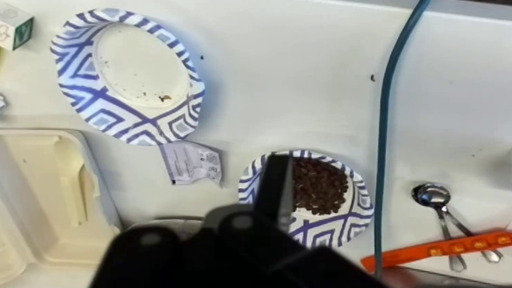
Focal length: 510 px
Suppose a drawer is sized exactly for the wider bowl located at (84, 71). Could the small pale-purple packet located at (191, 162) go in it? yes
To get the orange wrapper out of the picture by the longest sideways route, do I slide it right or left? left
Plotting raw top-origin pixel (x, y) centers on a standard y-up chart, which point sits nearer the chart's bottom, the orange wrapper or the small pale-purple packet located at (191, 162)? the small pale-purple packet
Sweeping your eyes across from the right edge, would the smaller bowl located at (334, 227) be seen before or after the midpoint? before
If this photo were rotated 90 degrees clockwise, would the orange wrapper end up below or above the small pale-purple packet located at (191, 162)? below
If the smaller bowl located at (334, 227) must end up exactly halfway across the photo, which way does it travel, left or right? left
